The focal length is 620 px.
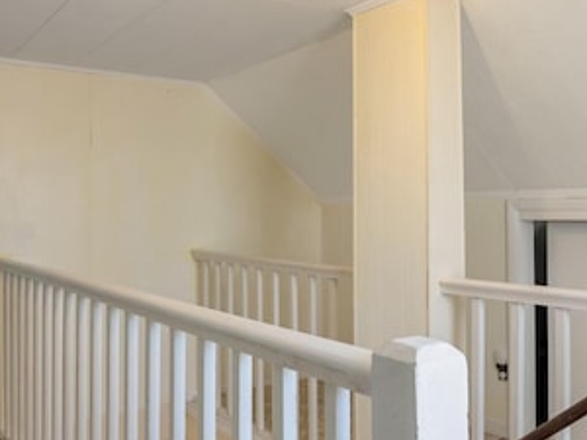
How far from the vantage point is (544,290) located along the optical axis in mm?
2122

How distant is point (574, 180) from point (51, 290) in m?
2.47

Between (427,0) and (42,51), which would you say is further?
(42,51)

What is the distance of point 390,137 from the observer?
258 cm

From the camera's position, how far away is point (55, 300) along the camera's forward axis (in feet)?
7.99

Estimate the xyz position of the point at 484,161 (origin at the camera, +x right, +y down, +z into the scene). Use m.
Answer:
(1.03, -0.32, 3.37)

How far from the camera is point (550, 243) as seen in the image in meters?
3.40

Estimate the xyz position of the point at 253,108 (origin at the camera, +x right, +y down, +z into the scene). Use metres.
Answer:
(-0.27, -0.74, 4.14)

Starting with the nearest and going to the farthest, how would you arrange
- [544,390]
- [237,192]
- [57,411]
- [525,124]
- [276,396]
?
[276,396], [57,411], [525,124], [544,390], [237,192]

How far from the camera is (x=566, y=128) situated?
285 cm

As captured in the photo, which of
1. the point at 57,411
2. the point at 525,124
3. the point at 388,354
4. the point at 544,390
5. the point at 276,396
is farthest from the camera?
the point at 544,390

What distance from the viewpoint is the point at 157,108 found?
3.98 meters

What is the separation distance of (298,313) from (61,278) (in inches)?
59.8

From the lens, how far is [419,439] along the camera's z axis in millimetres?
783

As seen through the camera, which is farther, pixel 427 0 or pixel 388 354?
pixel 427 0

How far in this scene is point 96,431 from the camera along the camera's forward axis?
203 cm

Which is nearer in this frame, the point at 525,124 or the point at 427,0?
the point at 427,0

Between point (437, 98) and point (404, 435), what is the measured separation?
1.86m

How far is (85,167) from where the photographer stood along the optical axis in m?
3.69

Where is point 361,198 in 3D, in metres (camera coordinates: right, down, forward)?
(0.30, -0.10, 2.73)

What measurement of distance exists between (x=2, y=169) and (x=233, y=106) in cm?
153

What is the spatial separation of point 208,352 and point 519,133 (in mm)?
2260

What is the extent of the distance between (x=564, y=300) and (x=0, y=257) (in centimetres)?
278
